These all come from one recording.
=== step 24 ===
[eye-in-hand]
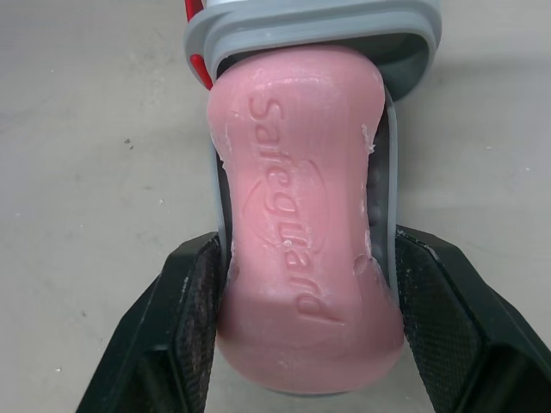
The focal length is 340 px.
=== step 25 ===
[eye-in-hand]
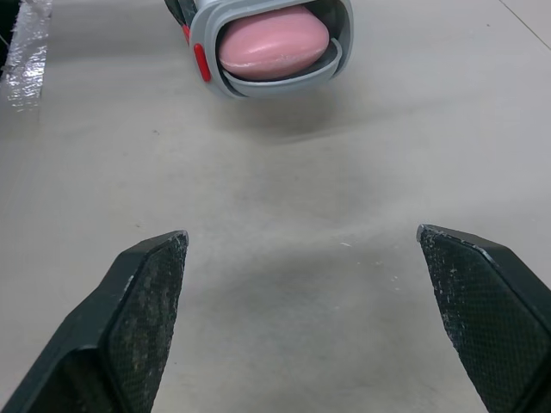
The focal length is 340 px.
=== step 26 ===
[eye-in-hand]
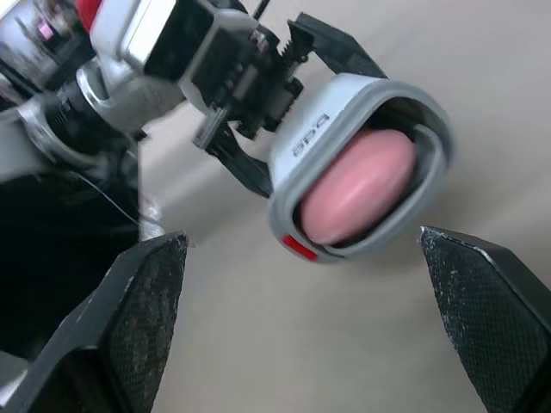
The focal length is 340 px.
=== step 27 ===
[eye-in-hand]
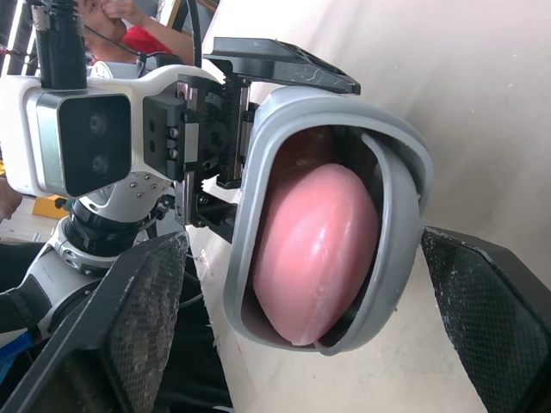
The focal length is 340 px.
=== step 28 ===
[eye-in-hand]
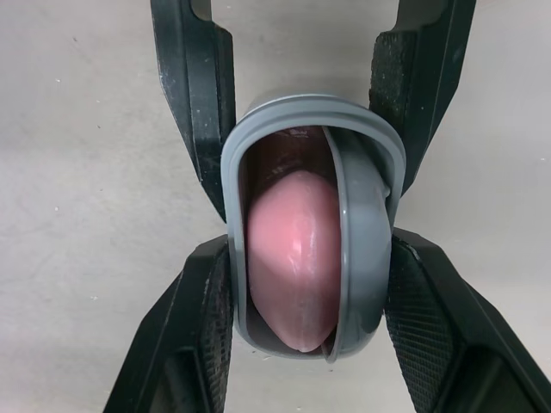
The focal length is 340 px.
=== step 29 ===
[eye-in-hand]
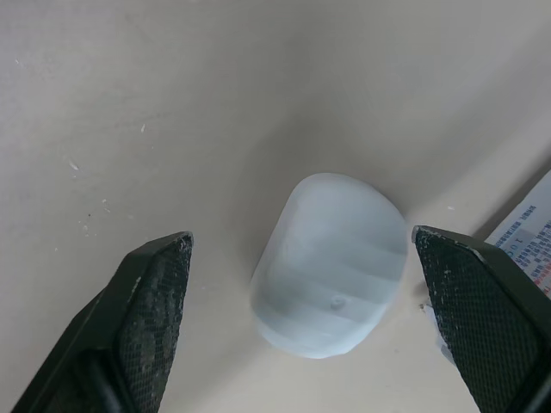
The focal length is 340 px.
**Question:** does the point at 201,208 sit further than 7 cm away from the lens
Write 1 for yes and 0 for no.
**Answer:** 1

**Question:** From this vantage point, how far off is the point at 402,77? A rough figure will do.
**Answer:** About 10 cm

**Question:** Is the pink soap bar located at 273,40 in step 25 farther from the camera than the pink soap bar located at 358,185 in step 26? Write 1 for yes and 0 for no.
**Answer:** 1

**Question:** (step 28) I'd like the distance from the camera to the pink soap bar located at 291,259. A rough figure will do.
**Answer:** About 7 cm

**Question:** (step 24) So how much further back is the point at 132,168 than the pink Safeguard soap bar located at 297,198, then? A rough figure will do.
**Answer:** About 4 cm

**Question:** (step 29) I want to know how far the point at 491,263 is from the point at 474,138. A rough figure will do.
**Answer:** About 5 cm

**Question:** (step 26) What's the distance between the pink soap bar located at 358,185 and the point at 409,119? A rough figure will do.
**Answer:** About 4 cm

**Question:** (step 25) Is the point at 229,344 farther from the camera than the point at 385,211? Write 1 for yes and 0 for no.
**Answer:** 0

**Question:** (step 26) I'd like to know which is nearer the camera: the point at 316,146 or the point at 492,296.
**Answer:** The point at 492,296

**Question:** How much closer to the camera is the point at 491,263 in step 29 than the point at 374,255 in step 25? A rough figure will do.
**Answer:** 8 cm

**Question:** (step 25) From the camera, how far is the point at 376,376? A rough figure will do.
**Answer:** About 12 cm

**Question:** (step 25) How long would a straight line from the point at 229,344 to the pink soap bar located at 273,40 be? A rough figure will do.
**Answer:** About 12 cm

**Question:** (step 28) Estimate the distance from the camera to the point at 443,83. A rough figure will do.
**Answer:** About 7 cm

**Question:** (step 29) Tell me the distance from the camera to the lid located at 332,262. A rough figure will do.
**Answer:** About 9 cm

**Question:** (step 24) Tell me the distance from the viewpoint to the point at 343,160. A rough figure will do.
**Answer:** About 8 cm

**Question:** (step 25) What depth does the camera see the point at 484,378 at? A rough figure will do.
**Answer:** About 7 cm

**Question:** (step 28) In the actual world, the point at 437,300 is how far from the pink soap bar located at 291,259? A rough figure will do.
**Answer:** About 3 cm

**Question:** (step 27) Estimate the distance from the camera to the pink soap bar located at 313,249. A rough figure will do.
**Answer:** About 7 cm

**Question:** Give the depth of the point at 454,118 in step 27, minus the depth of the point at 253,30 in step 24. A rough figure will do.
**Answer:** 7 cm

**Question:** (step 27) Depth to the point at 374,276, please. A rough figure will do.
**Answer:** About 7 cm

